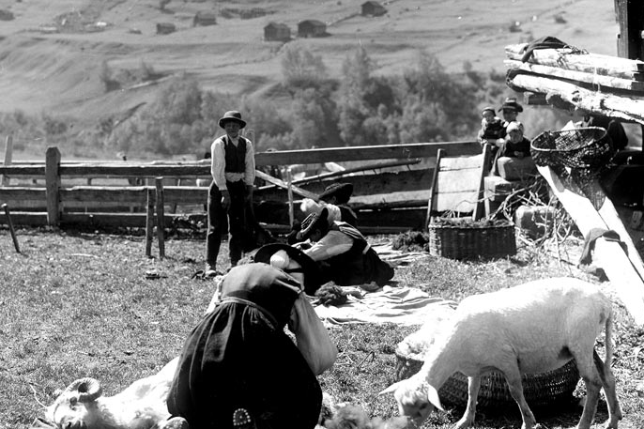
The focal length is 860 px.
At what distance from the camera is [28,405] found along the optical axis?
6.14 m

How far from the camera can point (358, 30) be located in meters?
70.7

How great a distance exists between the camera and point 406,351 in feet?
21.6

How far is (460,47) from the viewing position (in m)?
65.8

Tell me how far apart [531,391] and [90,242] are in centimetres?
1025

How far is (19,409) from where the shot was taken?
19.8 feet

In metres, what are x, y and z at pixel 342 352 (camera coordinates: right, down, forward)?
(0.17, 1.21, 7.64)

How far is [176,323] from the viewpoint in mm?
8779

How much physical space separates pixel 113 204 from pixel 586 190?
373 inches

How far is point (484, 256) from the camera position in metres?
11.8

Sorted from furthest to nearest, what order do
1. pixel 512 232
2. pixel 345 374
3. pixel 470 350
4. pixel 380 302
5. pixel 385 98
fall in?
1. pixel 385 98
2. pixel 512 232
3. pixel 380 302
4. pixel 345 374
5. pixel 470 350

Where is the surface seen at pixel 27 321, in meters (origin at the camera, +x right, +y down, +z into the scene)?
(-2.99, 1.09, 8.63)

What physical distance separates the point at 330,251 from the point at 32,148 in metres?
46.8

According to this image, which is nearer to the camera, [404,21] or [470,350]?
[470,350]

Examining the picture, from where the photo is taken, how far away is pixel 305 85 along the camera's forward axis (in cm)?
5946

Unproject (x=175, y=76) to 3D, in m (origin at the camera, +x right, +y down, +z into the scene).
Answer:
(-10.69, -10.05, 62.08)

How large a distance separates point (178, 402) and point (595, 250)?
6175 millimetres

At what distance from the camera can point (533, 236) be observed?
41.4 feet

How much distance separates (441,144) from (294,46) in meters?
51.5

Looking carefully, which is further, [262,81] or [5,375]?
[262,81]

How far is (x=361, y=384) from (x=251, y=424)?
6.36 ft

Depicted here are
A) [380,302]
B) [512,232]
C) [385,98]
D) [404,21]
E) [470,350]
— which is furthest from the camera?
[404,21]

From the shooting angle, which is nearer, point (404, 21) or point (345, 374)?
point (345, 374)
